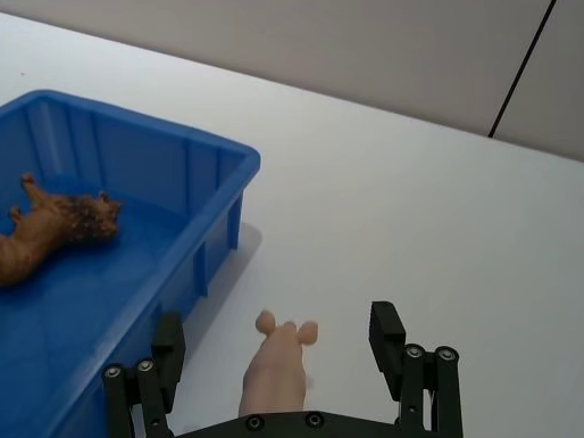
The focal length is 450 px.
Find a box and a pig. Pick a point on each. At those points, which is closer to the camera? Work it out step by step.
Box: at (147, 120), depth ≈ 30.8 cm
Pig: at (276, 369), depth ≈ 21.0 cm
Compare the depths: 21.0 < 30.8
Closer to the camera: pig
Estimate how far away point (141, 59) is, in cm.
55.2
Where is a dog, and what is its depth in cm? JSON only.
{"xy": [33, 237], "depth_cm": 28.2}
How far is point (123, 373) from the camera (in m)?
0.146
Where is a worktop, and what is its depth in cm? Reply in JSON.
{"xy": [448, 228], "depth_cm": 37.3}
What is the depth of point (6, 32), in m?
0.574
